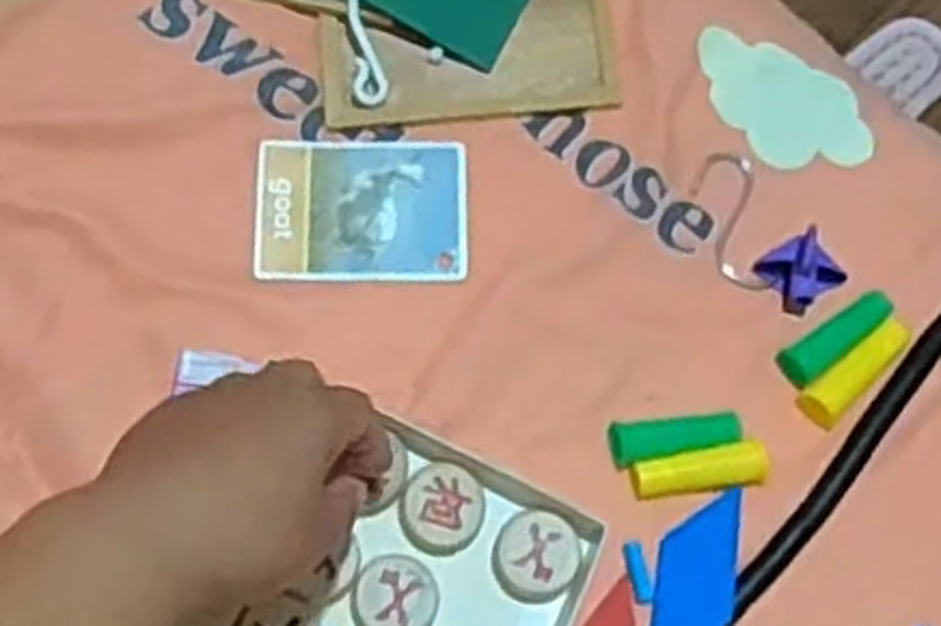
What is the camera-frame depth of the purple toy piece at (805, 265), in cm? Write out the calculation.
Edge pixels: (753, 275), (818, 232)
Physical span across the line of sight ≈ 3.6 cm
Span in pixels = √((818 - 753)² + (275 - 232)²) = 78 px
Focal length ≈ 1290 px
Depth = focal length · physical span / span in pixels = 1290 · 3.6 / 78 = 59.5 cm
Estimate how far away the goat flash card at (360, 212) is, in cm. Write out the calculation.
Edge pixels: (253, 210), (468, 212)
Physical span across the line of sight ≈ 10.2 cm
Span in pixels = √((468 - 253)² + (212 - 210)²) = 215 px
Depth = focal length · physical span / span in pixels = 1290 · 10.2 / 215 = 61.2 cm
